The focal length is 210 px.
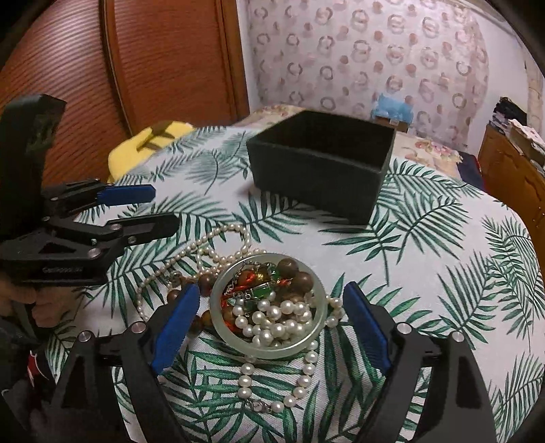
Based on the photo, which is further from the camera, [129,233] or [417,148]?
[417,148]

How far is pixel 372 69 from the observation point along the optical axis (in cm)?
127.7

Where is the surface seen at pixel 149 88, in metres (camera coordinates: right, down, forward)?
(-0.537, -0.625, 0.648)

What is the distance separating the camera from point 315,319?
0.355ft

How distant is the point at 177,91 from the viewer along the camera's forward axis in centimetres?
78.9

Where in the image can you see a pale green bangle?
[273, 352]

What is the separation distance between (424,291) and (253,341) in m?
0.129

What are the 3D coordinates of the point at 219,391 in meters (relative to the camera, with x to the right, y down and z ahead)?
(-0.032, 0.097, 0.097)

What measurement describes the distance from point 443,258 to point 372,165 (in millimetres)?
149

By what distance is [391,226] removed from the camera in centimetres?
17.2

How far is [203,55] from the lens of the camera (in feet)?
2.630

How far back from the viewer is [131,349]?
5.4cm

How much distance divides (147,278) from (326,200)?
0.173m

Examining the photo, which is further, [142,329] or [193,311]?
[193,311]

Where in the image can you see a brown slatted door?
(164, 61)

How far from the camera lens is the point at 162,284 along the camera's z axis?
153 mm

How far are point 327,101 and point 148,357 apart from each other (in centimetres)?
217.9

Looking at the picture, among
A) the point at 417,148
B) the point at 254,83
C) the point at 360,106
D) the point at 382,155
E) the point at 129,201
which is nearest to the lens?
the point at 129,201

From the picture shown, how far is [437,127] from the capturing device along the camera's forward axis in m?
1.278
